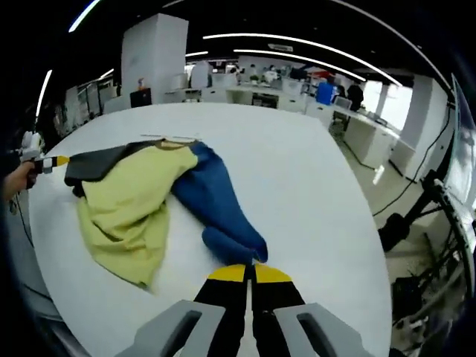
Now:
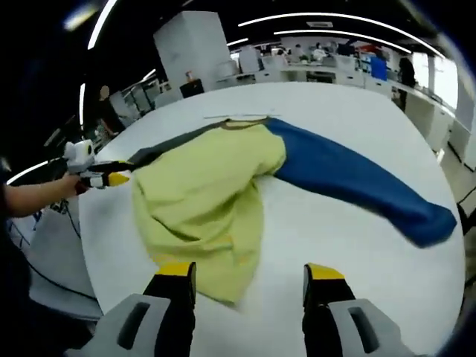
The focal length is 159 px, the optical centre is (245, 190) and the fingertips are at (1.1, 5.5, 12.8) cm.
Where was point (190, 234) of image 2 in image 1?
[118, 236]
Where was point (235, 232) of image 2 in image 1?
[147, 235]
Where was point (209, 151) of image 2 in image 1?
[141, 168]
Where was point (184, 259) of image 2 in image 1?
[112, 255]
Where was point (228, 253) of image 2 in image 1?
[143, 250]
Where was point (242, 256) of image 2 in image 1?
[152, 252]
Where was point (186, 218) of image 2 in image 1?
[116, 224]
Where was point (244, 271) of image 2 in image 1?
[153, 263]
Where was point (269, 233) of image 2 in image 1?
[171, 237]
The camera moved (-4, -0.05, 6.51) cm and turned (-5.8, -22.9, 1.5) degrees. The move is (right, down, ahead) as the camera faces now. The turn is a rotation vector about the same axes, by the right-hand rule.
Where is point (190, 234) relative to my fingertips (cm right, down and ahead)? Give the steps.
Same point in image 1: (118, 236)
Lens distortion: too large to triangulate
Estimated depth ≈ 17.0 cm
Right of the camera ≈ -6.3 cm
Down from the camera ≈ 5.1 cm
Offset = (right, down, depth) − fingertips = (-6.3, 5.1, 17.0) − (1.1, 5.5, 12.8) = (-7.4, -0.4, 4.2) cm
If I closed now, would that point be between the fingertips? no
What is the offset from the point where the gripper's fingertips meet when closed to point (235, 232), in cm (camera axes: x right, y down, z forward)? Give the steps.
Same point in image 1: (147, 235)
Lens distortion: too large to triangulate
Estimated depth ≈ 16.4 cm
Right of the camera ≈ -1.1 cm
Down from the camera ≈ 4.5 cm
Offset = (right, down, depth) − fingertips = (-1.1, 4.5, 16.4) − (1.1, 5.5, 12.8) = (-2.2, -1.0, 3.6) cm
If I closed now, would that point be between the fingertips? no
